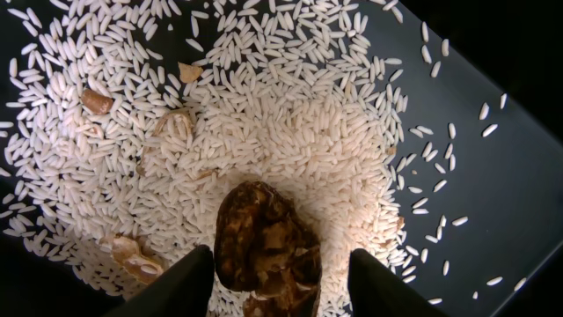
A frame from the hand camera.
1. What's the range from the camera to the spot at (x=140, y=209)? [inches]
4.4 inches
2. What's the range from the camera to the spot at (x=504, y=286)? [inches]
5.2 inches
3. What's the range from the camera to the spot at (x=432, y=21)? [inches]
4.2 inches
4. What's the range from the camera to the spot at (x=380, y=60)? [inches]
4.2 inches
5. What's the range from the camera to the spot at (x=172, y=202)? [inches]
4.4 inches
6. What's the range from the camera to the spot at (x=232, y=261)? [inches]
3.7 inches
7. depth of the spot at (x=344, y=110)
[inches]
4.3 inches
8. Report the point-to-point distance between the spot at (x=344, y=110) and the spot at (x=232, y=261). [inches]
2.7 inches
